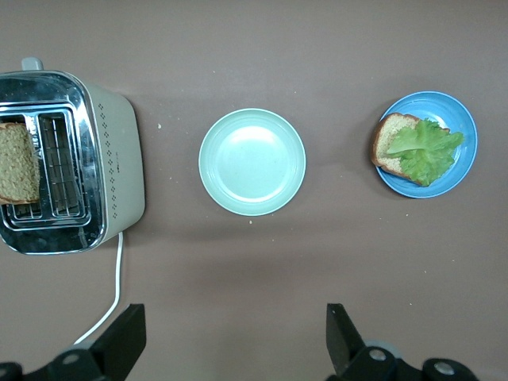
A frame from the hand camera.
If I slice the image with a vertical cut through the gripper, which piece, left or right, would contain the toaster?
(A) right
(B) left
B
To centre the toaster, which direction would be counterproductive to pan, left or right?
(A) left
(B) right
B
